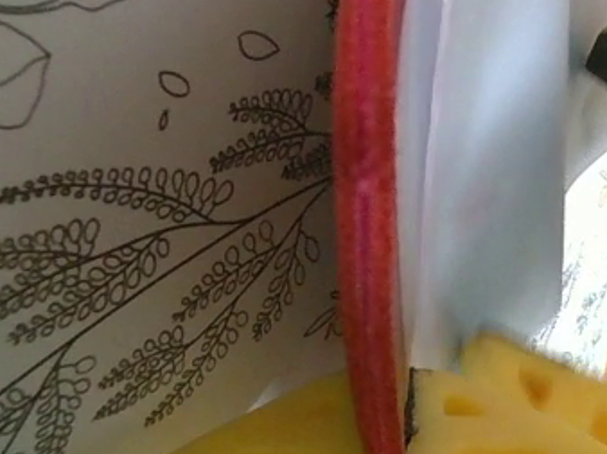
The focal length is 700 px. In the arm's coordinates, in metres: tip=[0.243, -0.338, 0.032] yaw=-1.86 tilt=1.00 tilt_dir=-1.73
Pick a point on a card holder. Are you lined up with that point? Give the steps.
Card holder: at (363, 169)
Spot straight below the gripper: (285, 364)
Offset right in the image ≈ -0.013 m, ignoring height (the point only appears right of the landing spot because of the viewpoint)
Offset up in the image ≈ 0.039 m
Image right, in the arm's axes = (cos(yaw), sin(yaw)) = (cos(-1.86), sin(-1.86)) = (-0.285, -0.958)
Image up, in the arm's axes = (-sin(yaw), cos(yaw)) = (0.958, -0.285)
Move = offset right · image right + offset up · image up = -0.013 · (-0.285, -0.958) + 0.039 · (0.958, -0.285) = (0.041, 0.001) m
Target = tip + move = (0.243, -0.338) + (0.041, 0.001) = (0.284, -0.337) m
Length of the move = √(0.041² + 0.001²) = 0.041 m
Lined up (within 0.02 m)? 0.041 ≥ 0.02, so no
